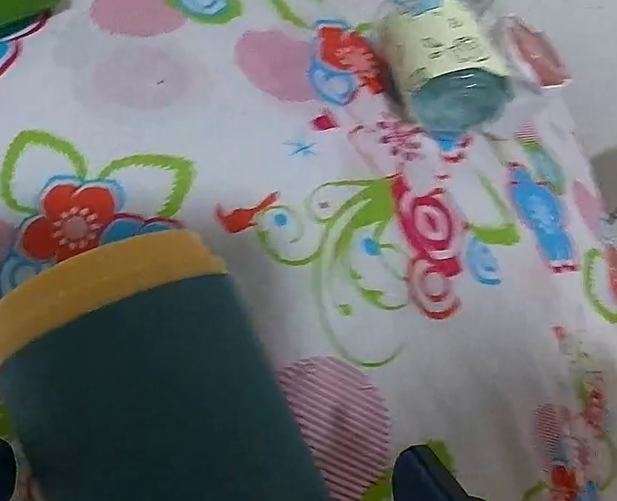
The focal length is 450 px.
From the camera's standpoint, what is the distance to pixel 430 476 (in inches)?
3.68

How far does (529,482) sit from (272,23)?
11.44 inches

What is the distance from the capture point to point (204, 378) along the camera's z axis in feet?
0.287

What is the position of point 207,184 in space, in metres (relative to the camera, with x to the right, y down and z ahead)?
(-0.040, -0.027, 0.178)

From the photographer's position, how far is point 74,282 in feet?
0.276

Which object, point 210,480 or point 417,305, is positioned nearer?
point 210,480

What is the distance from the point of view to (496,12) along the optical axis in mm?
523

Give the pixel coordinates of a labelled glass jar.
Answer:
(448, 62)

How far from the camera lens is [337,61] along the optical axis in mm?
262

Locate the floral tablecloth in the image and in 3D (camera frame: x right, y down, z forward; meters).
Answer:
(161, 93), at (-0.063, -0.074, 0.192)

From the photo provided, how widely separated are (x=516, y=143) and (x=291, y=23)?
0.625 ft

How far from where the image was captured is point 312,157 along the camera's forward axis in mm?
211

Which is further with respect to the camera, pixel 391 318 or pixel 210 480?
pixel 391 318

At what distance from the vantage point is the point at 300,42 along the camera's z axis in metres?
0.257

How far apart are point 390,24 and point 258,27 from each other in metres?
0.079

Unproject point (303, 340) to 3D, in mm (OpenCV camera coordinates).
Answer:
(-2, 33, 164)

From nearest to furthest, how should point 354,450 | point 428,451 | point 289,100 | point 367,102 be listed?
point 428,451, point 354,450, point 289,100, point 367,102

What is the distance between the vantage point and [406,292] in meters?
0.197

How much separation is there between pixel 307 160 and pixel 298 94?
0.046 metres

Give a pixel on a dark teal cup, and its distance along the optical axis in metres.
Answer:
(168, 460), 0.077 metres
